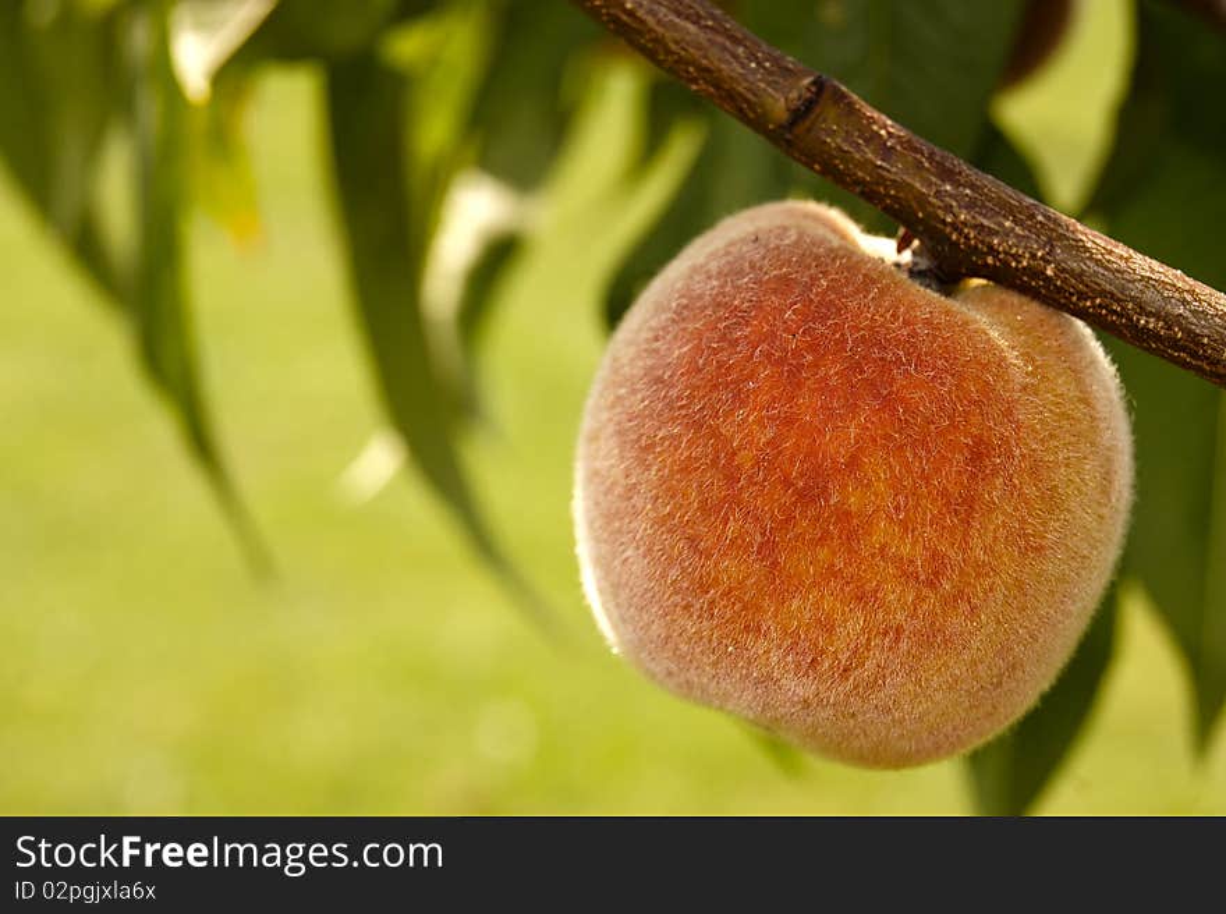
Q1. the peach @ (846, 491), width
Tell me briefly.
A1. In reality, the peach @ (846, 491) is 6.6 cm wide.

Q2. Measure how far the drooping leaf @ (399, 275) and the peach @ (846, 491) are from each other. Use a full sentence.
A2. The peach @ (846, 491) lies at a distance from the drooping leaf @ (399, 275) of about 19.3 cm.

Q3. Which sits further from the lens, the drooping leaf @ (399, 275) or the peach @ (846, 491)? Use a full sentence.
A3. Between the peach @ (846, 491) and the drooping leaf @ (399, 275), the one lying at greater depth is the drooping leaf.

